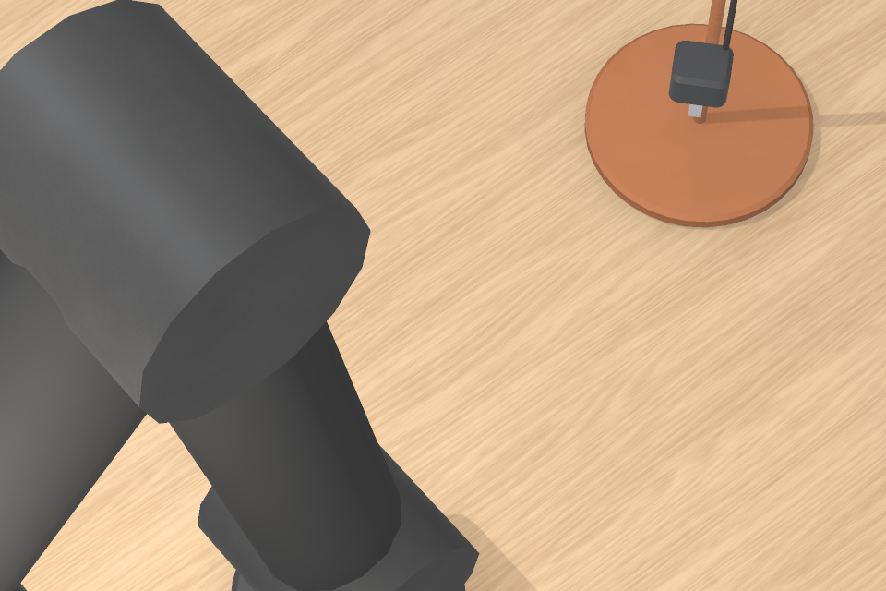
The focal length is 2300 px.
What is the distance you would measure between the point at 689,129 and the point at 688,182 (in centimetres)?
3.9

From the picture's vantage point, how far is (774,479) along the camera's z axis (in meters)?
1.41

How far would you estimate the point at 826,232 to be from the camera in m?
1.49

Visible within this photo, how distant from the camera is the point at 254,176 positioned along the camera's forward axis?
79.3 centimetres

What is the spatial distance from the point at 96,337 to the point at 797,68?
83.6 cm

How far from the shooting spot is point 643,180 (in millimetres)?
1490

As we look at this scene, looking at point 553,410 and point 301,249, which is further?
point 553,410

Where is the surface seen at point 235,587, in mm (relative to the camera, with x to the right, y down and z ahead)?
(-122, 172, 1354)

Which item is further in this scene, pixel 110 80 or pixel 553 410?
pixel 553 410

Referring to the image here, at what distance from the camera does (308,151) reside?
151.9 cm

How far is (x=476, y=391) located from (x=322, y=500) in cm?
38.5

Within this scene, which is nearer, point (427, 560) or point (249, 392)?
point (249, 392)

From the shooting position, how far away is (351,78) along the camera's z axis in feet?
5.06

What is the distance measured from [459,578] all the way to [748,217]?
357 millimetres

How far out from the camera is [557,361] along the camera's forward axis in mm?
1451

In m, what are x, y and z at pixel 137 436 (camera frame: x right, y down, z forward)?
(-0.191, 0.088, 1.433)

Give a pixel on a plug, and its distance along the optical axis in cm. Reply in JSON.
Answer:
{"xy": [700, 75], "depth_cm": 109.1}

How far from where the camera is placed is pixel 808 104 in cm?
151.4
